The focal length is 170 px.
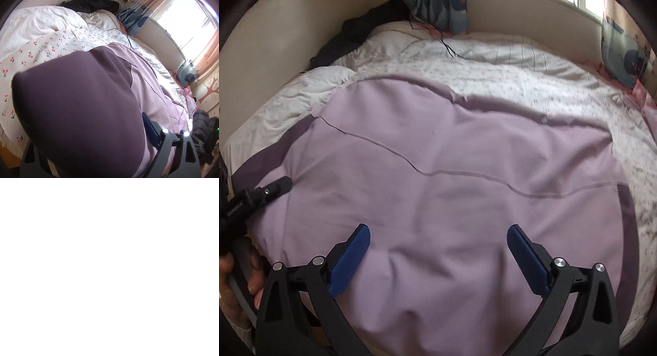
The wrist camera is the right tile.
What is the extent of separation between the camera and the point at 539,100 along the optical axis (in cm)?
35.3

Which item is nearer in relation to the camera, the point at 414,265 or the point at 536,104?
the point at 414,265

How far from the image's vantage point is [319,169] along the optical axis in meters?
0.146

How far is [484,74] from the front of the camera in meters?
0.457

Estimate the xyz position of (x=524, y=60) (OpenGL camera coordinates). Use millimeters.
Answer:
(350, 480, -492)

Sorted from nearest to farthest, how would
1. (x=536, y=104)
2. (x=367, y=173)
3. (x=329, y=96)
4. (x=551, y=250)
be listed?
(x=551, y=250) → (x=367, y=173) → (x=536, y=104) → (x=329, y=96)

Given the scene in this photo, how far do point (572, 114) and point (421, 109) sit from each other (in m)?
0.396

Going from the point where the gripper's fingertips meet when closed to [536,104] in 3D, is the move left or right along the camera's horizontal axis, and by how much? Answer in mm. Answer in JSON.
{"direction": "right", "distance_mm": 246}

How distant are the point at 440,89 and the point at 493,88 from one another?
0.241 metres

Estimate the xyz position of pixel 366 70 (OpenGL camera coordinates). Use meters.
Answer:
(-0.288, 0.440, -0.538)

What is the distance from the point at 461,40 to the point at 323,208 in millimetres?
918

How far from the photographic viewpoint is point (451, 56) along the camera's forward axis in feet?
1.827

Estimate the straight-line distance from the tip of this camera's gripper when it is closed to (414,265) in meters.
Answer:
0.037

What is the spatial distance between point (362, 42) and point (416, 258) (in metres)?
0.974

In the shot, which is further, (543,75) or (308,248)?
(543,75)

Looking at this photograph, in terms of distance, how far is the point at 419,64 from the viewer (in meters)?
0.541

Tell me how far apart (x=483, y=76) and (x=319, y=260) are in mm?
566

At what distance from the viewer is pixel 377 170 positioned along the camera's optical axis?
5.80 inches

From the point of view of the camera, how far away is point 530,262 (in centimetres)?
7.2

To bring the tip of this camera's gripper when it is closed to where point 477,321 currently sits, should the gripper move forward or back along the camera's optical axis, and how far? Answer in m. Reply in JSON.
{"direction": "back", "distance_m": 0.049}

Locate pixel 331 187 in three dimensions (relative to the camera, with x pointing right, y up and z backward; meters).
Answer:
(-0.100, -0.008, -0.136)

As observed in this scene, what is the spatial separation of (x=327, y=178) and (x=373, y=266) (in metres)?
0.097

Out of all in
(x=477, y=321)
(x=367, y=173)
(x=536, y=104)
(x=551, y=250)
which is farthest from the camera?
(x=536, y=104)

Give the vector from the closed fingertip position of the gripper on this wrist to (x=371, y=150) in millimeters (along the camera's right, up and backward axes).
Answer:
(-68, 64, -30)

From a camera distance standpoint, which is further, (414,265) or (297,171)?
(297,171)

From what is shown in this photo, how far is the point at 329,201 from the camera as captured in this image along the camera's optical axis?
0.424ft

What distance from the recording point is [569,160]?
145mm
